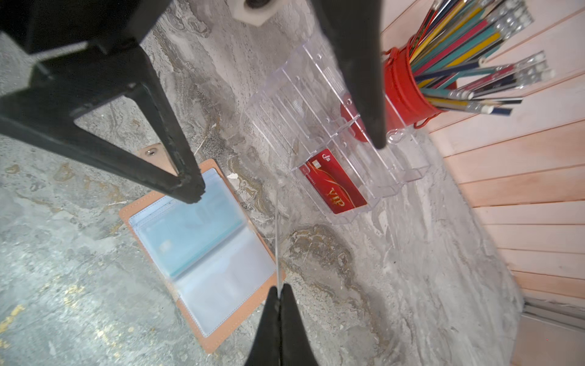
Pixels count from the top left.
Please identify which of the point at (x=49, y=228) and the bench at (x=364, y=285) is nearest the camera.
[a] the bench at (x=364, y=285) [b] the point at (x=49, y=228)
[b]
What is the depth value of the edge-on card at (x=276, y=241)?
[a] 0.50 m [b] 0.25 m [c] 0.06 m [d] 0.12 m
[b]
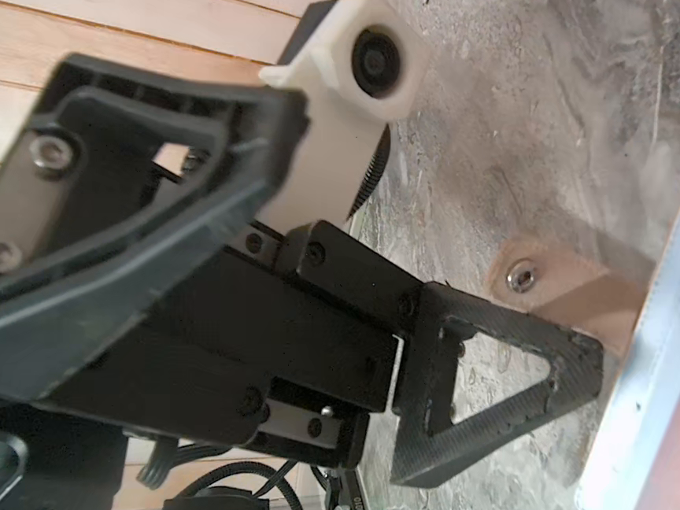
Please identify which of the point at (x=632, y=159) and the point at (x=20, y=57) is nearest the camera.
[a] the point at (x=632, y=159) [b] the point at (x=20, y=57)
[a]
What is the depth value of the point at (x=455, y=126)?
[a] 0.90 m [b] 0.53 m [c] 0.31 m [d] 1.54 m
[c]
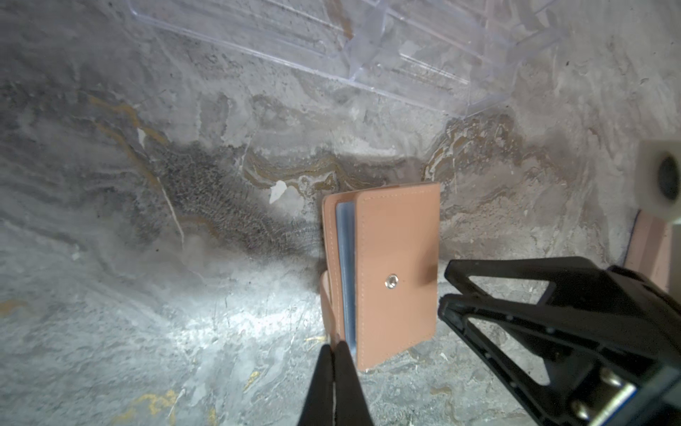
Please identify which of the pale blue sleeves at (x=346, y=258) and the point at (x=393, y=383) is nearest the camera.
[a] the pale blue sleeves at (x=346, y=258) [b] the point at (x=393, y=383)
[a]
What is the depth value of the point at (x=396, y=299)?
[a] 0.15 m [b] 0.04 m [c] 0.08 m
[a]
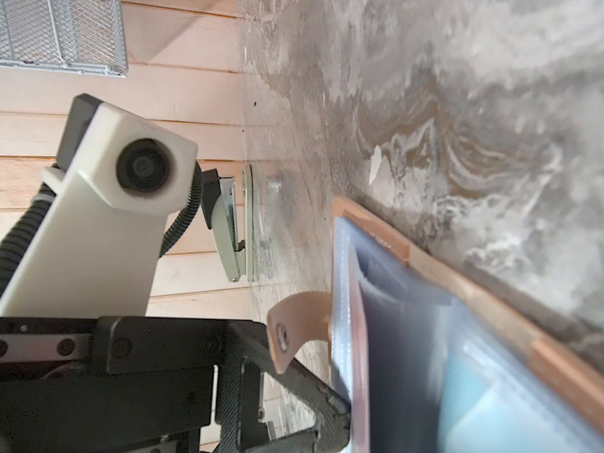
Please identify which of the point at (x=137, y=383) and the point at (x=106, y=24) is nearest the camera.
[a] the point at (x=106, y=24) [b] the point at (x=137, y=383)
[b]
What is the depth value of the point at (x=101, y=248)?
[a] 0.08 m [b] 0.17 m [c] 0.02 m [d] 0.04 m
[b]
